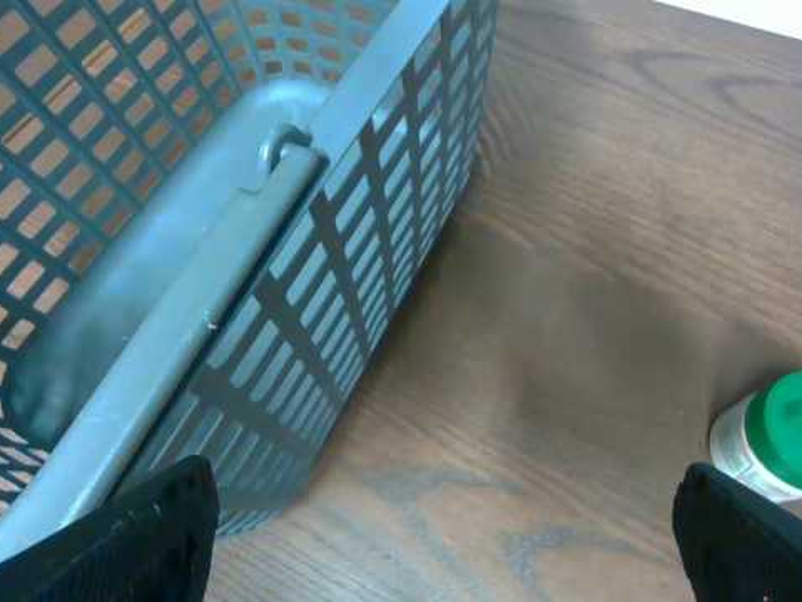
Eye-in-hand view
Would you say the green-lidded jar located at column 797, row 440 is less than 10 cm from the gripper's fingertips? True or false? false
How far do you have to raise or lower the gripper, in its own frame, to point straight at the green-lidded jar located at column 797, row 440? down 12.7 cm
